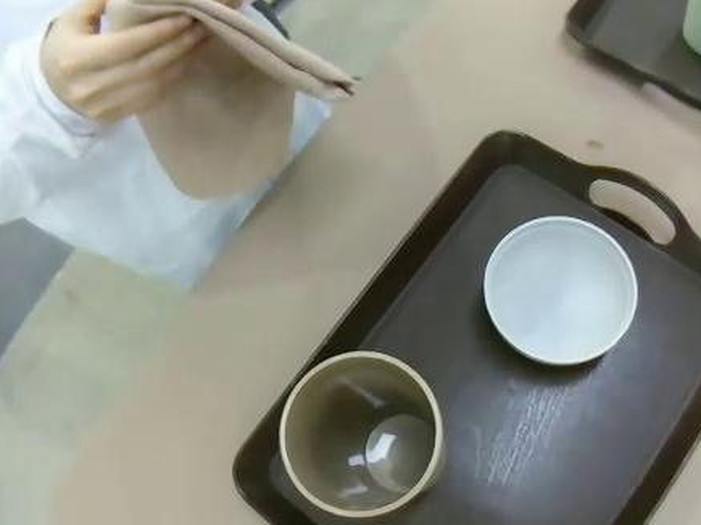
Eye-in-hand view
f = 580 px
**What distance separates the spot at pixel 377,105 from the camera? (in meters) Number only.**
0.559

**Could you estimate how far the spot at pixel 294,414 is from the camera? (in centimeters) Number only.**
31.1

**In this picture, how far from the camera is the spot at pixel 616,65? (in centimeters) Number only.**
52.9

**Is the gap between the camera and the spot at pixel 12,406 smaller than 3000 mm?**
yes

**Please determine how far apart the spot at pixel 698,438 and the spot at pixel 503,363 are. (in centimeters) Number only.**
17.2

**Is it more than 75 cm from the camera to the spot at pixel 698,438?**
no

